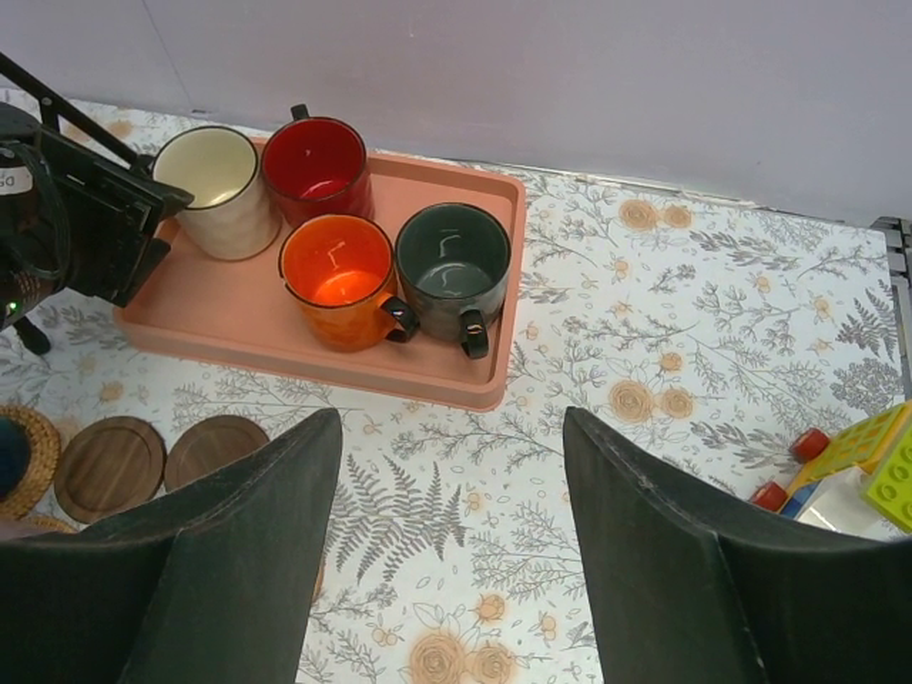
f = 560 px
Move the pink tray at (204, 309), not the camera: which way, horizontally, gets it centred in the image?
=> right
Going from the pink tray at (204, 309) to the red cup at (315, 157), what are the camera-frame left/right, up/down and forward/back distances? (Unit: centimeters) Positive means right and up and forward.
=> [10.2, 13.9, 0.0]
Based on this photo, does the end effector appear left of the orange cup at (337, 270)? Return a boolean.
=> false
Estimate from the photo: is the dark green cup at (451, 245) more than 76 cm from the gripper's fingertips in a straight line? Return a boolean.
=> false
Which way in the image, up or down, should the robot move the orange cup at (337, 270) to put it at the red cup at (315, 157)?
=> up
